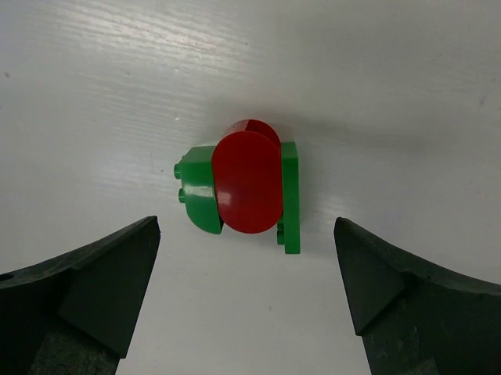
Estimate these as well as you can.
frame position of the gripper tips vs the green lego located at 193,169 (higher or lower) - lower
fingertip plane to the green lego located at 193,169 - 3.8 cm
